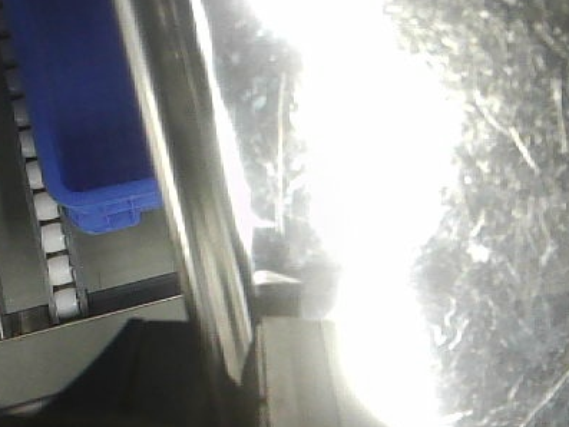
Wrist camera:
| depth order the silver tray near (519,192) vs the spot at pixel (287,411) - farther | the silver tray near (519,192) |
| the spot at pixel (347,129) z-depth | 0.14 metres |
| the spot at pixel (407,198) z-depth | 0.14 metres |
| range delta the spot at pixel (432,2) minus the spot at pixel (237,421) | 0.04 metres |
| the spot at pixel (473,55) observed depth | 0.15 metres |
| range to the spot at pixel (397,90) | 0.14 metres |
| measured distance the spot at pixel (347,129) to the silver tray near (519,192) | 0.04 metres |
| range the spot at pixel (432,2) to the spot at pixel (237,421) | 0.09 metres |
